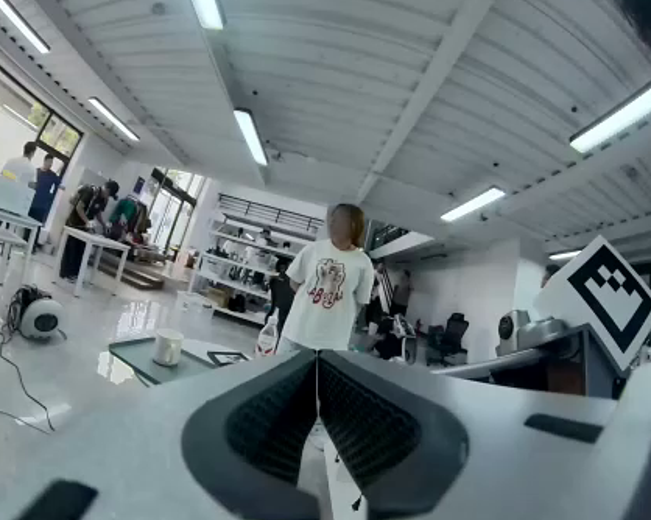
camera range gap the surface at [282, 170] over the surface at [435, 140] (feet): 5.6
the small cup near [170, 349] depth (from camera) (feet): 1.9
distance from camera to the surface at [307, 168] (feet): 12.4
the surface at [243, 274] observed depth (feet): 12.9
real distance the small cup near [170, 349] to the surface at [248, 257] (feet): 11.2
camera range to the surface at [408, 95] (feet): 5.9
